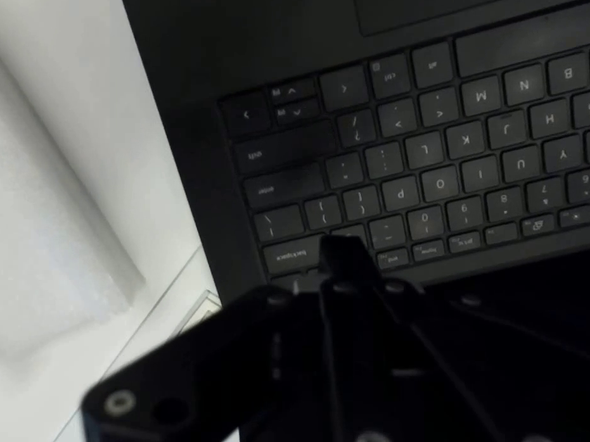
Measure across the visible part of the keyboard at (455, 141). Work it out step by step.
Physical span ~ 10.6 cm
Edges: (431, 41), (482, 249)
Span in the image = sqrt((482 - 431)**2 + (249 - 41)**2) = 214 px
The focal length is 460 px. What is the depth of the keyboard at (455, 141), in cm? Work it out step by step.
Depth = focal length * physical span / span in the image = 460 * 10.6 / 214 = 22.8 cm
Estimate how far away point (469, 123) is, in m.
0.217
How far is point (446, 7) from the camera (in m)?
0.200
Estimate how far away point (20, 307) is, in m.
0.243
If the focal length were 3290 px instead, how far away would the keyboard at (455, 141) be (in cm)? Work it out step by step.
Depth = focal length * physical span / span in the image = 3290 * 10.6 / 214 = 163.0 cm
